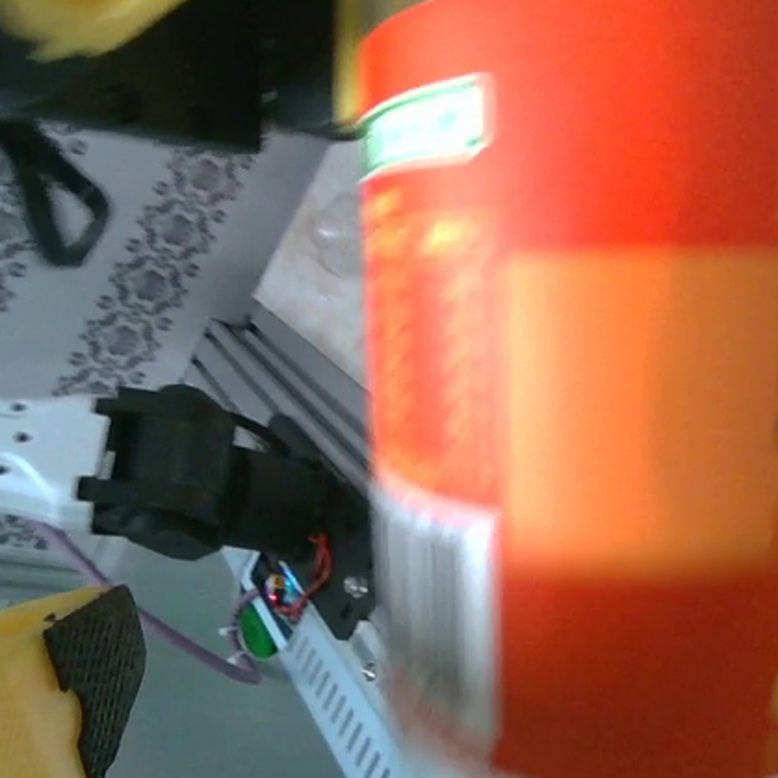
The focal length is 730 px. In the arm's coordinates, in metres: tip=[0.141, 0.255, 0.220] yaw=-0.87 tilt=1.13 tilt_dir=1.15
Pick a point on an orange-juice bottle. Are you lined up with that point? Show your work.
Orange-juice bottle: at (615, 88)
Where the gripper would land if lowered vertically: (499, 623)
Error right in the picture: about 0.045 m
Error up in the picture: about 0.034 m
Picture right, in the arm's axes = (cos(yaw), sin(yaw)) = (cos(-0.87), sin(-0.87)) = (0.645, -0.764)
Picture up, in the arm's axes = (-sin(yaw), cos(yaw)) = (0.764, 0.645)
Move = error right * picture right + error up * picture up = 0.045 * (0.645, -0.764) + 0.034 * (0.764, 0.645) = (0.055, -0.012) m
New position = tip + move = (0.141, 0.255) + (0.055, -0.012) = (0.196, 0.243) m
Distance to move = sqrt(0.055^2 + (-0.012)^2) = 0.056 m
Lined up (within 0.02 m)? 0.056 >= 0.02, so no
